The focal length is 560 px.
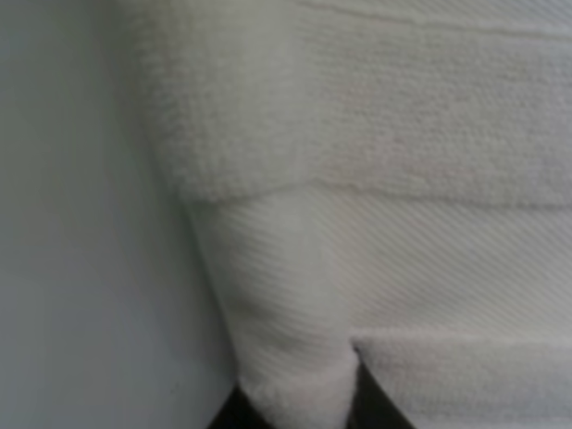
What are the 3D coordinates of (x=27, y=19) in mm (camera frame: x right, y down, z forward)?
(-41, -31, 90)

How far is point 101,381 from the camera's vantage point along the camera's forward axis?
114mm

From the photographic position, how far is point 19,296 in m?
0.11

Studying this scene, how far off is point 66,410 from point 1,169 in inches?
2.04

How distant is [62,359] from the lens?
0.11 meters

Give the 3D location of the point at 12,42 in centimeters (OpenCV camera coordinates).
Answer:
(-4.3, -2.7, 9.1)

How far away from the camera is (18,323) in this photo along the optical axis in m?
0.11

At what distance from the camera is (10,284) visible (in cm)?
10.6

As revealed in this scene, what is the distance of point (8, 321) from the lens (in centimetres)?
10.9

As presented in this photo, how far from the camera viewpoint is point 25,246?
104 mm

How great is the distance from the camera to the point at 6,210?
0.331 feet

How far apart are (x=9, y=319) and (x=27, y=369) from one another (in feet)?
0.04

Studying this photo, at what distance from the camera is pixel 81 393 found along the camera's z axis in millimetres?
116

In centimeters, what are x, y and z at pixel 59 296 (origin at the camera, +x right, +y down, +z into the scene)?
(-4.3, 1.6, 10.7)
